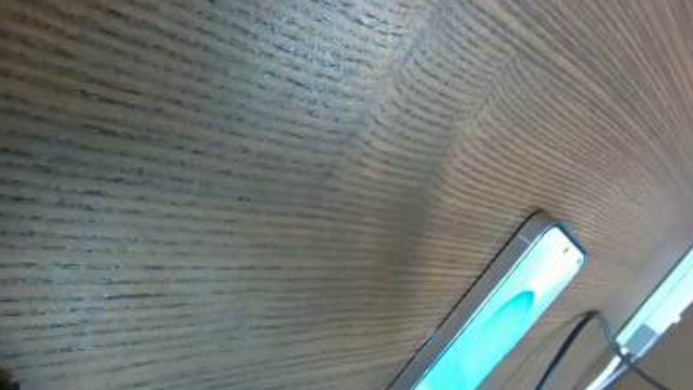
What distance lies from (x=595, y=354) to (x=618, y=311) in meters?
0.08

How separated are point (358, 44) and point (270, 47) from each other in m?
0.02

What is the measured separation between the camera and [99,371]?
10.4 cm

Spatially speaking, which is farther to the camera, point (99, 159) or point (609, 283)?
point (609, 283)

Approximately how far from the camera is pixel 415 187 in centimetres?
14.3

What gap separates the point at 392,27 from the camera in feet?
0.35

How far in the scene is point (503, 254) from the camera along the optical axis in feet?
0.68

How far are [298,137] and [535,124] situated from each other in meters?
0.09

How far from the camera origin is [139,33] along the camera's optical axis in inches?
2.92

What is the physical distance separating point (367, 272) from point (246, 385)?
0.137ft

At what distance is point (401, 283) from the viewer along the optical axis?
0.17 m

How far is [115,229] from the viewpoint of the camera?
0.291ft

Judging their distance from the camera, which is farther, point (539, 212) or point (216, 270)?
point (539, 212)

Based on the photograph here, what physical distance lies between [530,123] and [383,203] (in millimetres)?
56

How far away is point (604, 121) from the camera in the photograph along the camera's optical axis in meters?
0.20

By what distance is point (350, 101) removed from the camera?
0.360ft

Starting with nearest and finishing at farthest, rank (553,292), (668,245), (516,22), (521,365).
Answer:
(516,22) < (553,292) < (521,365) < (668,245)

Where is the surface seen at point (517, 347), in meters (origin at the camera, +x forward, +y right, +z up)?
(0.315, 0.091, -0.082)

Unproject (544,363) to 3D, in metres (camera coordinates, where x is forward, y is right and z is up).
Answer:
(0.393, 0.132, -0.113)

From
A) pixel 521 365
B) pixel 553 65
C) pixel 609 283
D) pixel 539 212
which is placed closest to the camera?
pixel 553 65

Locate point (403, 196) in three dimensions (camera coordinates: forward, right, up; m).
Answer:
(0.142, 0.013, -0.001)

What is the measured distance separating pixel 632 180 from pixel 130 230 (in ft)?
0.81

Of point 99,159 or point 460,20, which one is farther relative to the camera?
point 460,20
